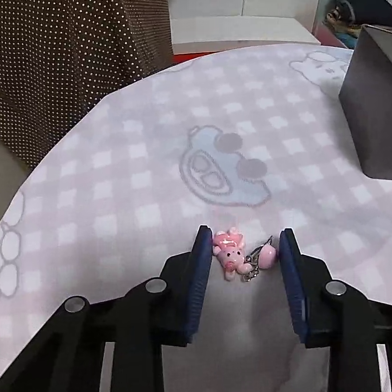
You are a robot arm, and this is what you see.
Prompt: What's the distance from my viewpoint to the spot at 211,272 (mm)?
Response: Looks like 126 mm.

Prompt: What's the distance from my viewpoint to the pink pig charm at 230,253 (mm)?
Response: Looks like 127 mm.

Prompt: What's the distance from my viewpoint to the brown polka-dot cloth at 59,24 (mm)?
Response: Looks like 386 mm.

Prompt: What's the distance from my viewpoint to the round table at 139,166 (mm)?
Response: Looks like 164 mm.

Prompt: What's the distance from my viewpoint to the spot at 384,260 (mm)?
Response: Looks like 117 mm.

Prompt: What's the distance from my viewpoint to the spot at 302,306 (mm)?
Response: Looks like 75 mm.

